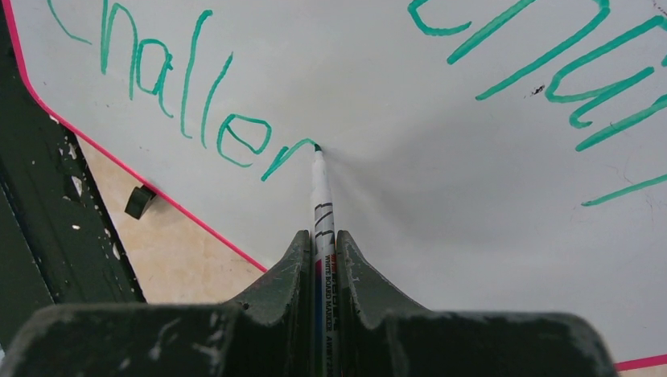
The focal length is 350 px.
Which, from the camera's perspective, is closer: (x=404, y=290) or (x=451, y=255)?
(x=451, y=255)

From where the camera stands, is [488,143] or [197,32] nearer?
[488,143]

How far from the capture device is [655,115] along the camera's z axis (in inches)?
4.72

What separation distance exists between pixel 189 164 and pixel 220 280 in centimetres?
12.1

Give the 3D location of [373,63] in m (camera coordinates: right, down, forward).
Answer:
(0.017, -0.053, 0.147)

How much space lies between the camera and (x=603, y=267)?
15.9 centimetres

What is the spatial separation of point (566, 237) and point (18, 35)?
13.73 inches

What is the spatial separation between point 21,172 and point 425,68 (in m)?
0.34

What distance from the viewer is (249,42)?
164mm

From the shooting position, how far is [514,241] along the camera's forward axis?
17.0cm

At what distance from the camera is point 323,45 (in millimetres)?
151

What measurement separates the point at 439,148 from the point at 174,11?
0.477ft

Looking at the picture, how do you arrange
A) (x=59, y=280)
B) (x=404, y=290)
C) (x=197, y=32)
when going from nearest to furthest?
(x=197, y=32) < (x=404, y=290) < (x=59, y=280)

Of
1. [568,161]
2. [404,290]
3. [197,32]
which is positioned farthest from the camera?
[404,290]

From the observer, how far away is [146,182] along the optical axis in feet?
0.91

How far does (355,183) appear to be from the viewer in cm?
19.0

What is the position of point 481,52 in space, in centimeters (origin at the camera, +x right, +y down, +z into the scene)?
(5.5, -5.1, 12.9)

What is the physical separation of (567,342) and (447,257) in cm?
16.9

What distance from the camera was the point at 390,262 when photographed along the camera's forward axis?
0.22 m

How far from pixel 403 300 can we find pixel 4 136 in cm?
36.8

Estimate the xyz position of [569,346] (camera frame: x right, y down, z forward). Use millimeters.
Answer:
(22, 15, 32)

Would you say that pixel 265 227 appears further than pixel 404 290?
Yes

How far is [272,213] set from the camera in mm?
236
